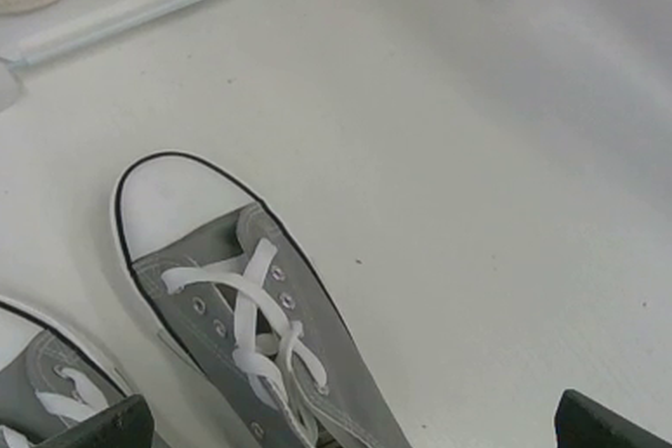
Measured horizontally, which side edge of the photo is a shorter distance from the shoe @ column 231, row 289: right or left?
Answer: left
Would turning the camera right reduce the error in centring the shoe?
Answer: no
